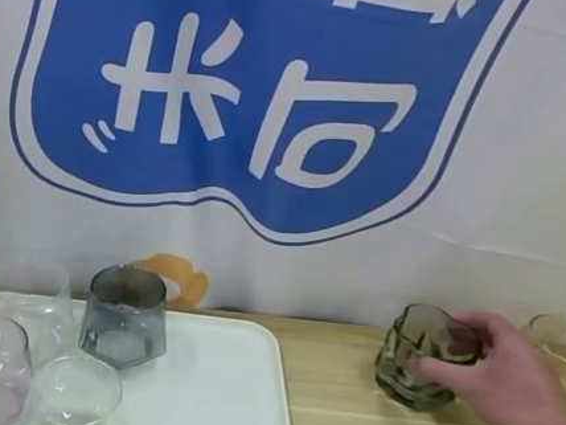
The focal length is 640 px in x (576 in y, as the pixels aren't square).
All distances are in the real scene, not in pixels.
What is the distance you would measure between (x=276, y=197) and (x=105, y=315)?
19.5 centimetres

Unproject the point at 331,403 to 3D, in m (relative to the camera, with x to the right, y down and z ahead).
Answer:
(0.041, 0.193, 0.609)

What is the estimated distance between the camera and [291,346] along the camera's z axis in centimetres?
65.2

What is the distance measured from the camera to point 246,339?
64.0 cm

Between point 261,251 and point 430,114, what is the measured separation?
0.21m

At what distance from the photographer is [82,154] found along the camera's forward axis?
1.772ft

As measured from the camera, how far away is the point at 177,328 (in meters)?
0.63

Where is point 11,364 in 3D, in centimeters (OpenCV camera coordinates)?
(-23.6, 15.2, 52.7)

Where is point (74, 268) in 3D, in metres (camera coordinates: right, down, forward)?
(-0.209, 0.064, 0.621)

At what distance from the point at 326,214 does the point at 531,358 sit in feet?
0.67

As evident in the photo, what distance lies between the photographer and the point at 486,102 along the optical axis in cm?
57.6

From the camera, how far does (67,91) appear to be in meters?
0.50

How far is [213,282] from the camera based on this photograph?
0.67m

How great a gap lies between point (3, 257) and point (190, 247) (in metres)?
0.19

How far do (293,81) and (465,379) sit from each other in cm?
29.6

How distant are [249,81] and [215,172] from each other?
10.5 centimetres

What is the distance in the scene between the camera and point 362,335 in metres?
0.70

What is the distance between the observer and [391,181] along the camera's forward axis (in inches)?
24.46
